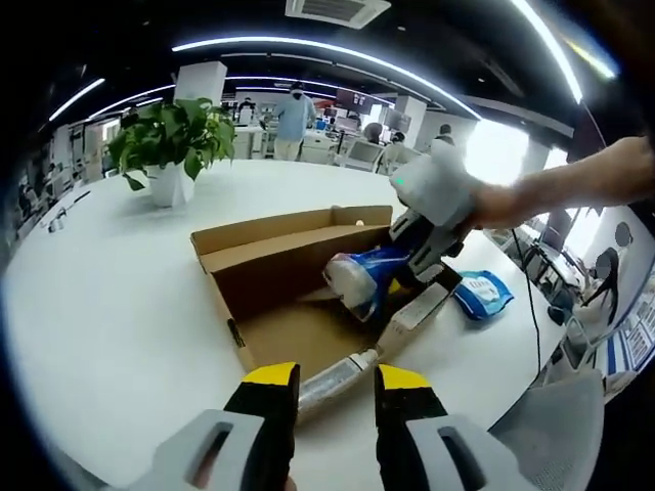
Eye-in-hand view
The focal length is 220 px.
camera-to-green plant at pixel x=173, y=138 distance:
302mm.
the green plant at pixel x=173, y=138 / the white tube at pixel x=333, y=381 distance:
533mm.
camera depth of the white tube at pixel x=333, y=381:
187mm.
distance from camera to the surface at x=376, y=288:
240mm.
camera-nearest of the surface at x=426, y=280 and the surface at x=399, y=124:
The surface at x=426, y=280.
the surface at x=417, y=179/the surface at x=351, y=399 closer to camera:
The surface at x=417, y=179.
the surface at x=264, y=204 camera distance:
530mm.
